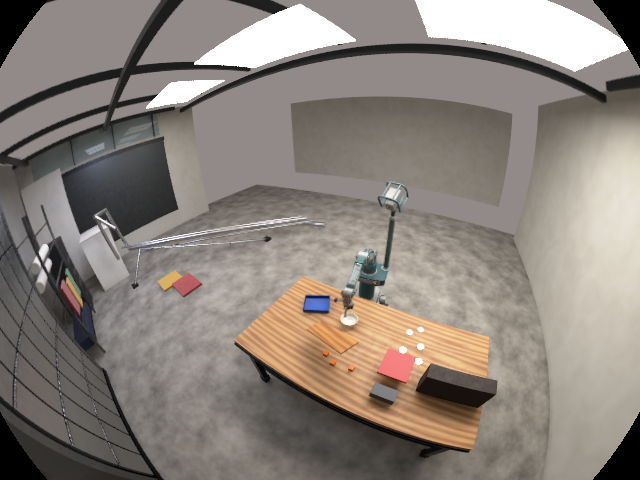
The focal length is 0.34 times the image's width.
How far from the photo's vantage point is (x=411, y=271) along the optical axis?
130.28 inches

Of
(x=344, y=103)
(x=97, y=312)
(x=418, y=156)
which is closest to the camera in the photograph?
(x=97, y=312)

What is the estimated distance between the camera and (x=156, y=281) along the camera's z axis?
3.224 metres

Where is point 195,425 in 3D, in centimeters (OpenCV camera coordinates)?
(-119.3, 177.8, 131.3)

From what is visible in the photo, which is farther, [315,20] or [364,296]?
[364,296]

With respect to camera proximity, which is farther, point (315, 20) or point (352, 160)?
point (352, 160)

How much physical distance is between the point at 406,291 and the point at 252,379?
2.318 meters

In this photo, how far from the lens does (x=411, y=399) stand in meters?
1.027

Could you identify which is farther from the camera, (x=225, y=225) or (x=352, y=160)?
(x=352, y=160)

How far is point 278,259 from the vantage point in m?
3.783

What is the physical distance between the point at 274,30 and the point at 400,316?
9.207 feet

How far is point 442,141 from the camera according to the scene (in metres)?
6.073

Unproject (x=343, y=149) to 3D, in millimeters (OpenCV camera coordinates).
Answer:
(943, -3631, 8242)

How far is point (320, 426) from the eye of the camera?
1442 mm

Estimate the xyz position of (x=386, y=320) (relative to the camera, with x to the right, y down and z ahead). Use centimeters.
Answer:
(53.7, 65.0, 163.1)

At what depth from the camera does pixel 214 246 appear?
4.263 m

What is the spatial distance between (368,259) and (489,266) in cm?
322.2

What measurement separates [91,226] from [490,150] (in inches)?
451.83

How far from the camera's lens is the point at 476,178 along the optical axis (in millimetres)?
5933

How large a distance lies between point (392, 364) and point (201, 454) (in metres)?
1.894

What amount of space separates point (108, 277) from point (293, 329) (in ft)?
14.030

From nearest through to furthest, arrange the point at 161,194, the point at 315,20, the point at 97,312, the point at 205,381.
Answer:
the point at 315,20 → the point at 205,381 → the point at 97,312 → the point at 161,194

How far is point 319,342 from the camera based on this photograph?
149.2 centimetres
